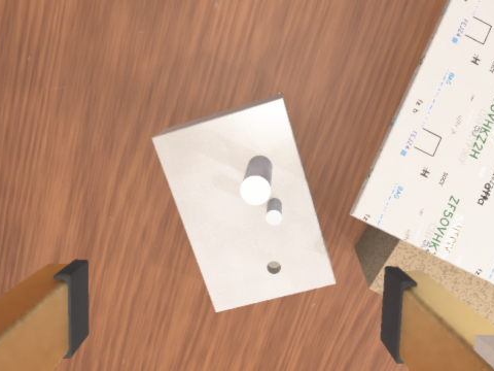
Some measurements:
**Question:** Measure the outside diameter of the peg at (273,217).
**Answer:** 0.7 centimeters

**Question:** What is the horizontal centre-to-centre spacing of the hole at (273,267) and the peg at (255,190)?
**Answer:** 5.0 centimeters

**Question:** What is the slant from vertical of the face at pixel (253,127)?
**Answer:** 90°

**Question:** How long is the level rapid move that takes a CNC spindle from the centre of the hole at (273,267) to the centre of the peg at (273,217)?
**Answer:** 3.2 centimeters

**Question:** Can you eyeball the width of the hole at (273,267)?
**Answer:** 0.7 centimeters

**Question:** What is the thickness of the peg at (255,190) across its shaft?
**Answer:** 1.1 centimeters

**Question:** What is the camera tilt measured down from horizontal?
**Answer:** 73°

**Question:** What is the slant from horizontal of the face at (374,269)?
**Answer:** 89°

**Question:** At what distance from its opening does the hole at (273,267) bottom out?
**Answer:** 0.6 centimeters

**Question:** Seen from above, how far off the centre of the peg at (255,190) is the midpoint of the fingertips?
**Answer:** 3.1 centimeters

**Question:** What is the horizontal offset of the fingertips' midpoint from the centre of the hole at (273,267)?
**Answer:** 2.2 centimeters

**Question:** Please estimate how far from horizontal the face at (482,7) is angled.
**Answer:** 20°

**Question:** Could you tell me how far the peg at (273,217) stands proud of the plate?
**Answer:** 1.7 centimeters

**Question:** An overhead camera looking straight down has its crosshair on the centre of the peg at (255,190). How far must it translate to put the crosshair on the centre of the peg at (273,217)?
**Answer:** 1.9 centimeters

